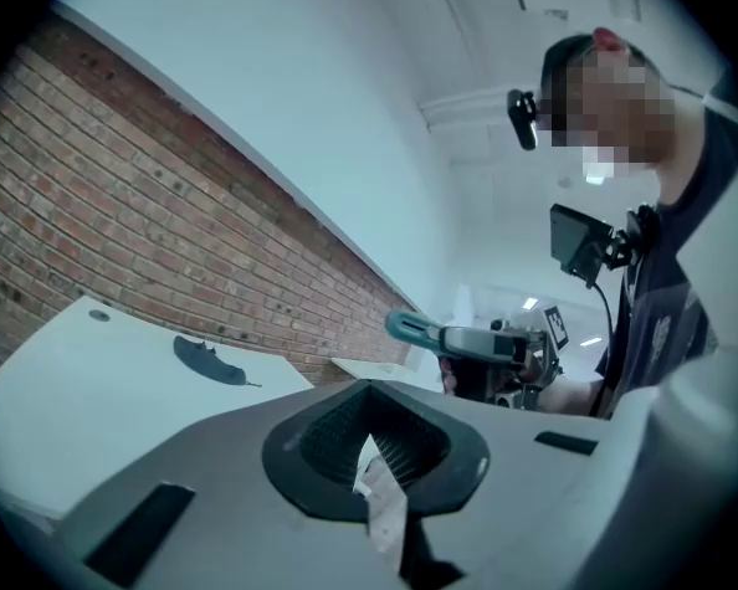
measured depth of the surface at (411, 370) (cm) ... 222.5
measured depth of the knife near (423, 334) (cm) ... 17.3
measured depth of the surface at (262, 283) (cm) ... 74.4
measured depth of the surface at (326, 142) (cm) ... 65.8
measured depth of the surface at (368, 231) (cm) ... 101.5
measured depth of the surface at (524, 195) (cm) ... 170.8
